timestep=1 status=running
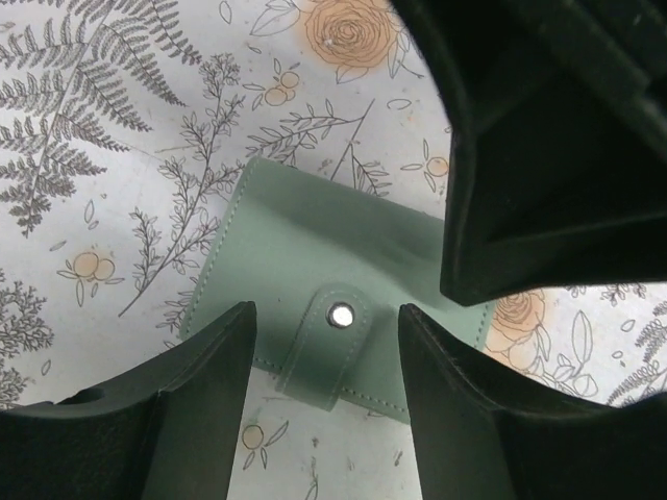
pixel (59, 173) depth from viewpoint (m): 0.185
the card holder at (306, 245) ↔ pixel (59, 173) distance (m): 0.109
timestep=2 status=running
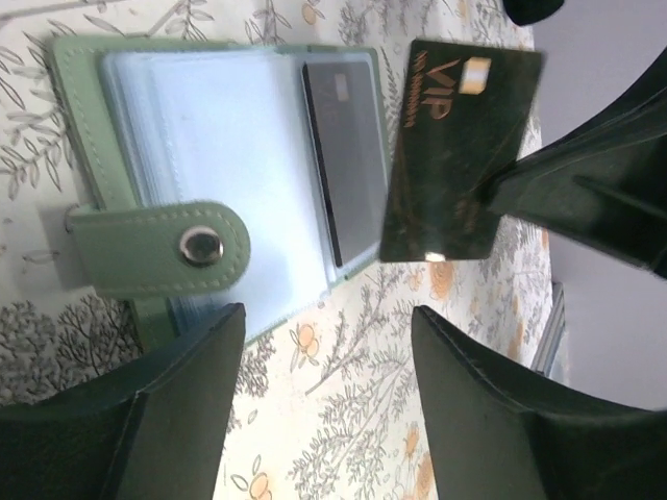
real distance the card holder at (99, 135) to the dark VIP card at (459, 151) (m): 0.122
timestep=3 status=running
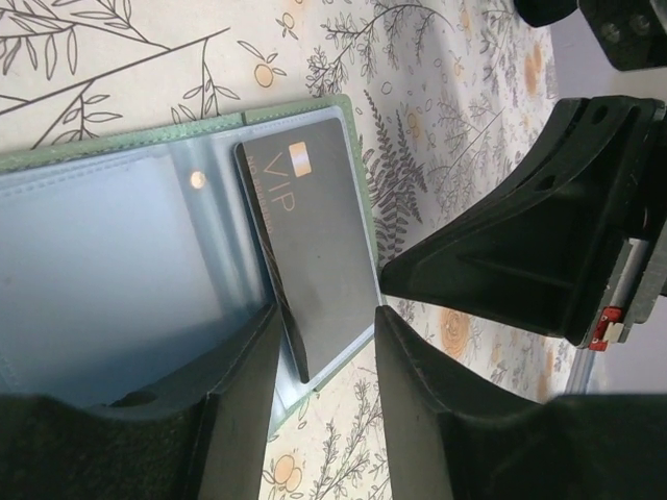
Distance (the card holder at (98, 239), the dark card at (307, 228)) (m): 0.068
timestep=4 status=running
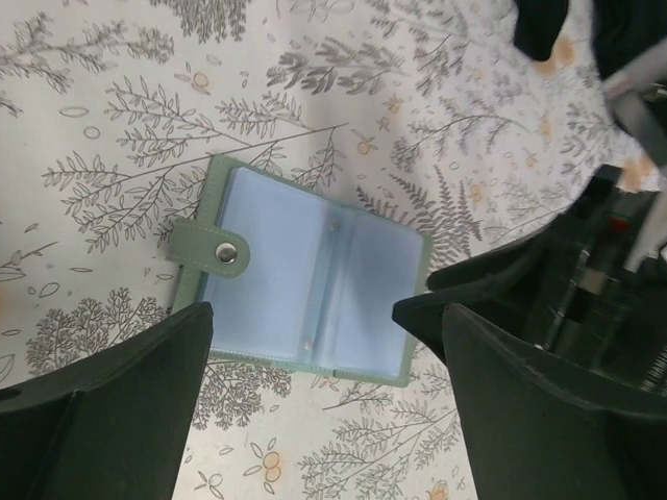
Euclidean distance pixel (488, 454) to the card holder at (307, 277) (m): 0.162
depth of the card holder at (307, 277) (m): 0.255
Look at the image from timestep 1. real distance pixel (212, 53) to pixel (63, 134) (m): 0.073
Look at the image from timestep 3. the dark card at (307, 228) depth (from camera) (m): 0.156
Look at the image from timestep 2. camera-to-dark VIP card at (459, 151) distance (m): 0.171
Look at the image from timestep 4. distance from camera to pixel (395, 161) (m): 0.303
